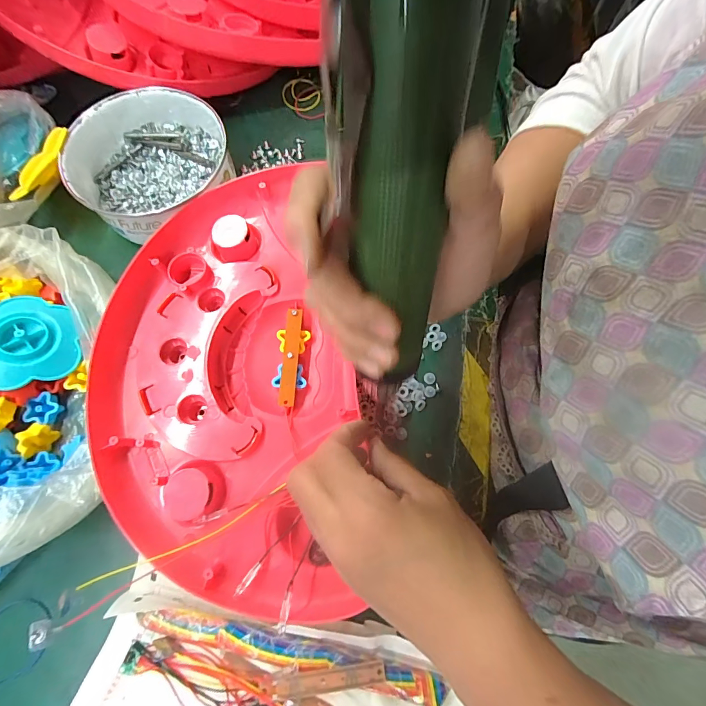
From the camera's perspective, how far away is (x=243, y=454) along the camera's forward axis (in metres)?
0.26

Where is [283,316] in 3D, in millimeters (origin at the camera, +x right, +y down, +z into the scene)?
(-59, -31, 308)

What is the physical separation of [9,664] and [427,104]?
1.351 feet

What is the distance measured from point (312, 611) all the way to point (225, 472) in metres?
0.11

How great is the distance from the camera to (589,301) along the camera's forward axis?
0.568ft

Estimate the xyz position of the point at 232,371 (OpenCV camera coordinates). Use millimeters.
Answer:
(-102, 16, 306)

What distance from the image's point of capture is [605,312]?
0.17 m

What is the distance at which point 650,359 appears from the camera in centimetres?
15.1

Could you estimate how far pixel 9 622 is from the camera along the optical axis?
0.844ft

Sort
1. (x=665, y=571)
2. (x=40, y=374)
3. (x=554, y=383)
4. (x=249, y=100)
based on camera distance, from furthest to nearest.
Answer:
(x=249, y=100), (x=40, y=374), (x=554, y=383), (x=665, y=571)

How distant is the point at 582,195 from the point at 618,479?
0.450 ft

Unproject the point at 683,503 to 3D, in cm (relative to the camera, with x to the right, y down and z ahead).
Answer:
(12.7, 5.8, 14.0)

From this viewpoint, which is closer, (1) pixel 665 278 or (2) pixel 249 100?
(1) pixel 665 278

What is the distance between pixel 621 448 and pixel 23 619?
394 millimetres

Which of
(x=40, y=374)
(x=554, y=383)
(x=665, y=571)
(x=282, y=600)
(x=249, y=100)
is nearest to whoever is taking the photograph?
(x=665, y=571)

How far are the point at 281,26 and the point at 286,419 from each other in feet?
1.21

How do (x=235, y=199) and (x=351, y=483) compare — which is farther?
(x=235, y=199)

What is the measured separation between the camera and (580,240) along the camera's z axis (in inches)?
7.13

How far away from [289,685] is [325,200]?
29.0cm

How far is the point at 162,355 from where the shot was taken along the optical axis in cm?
28.9

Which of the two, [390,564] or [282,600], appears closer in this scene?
[390,564]

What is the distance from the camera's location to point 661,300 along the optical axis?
0.490 feet

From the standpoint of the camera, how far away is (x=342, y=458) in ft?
0.64
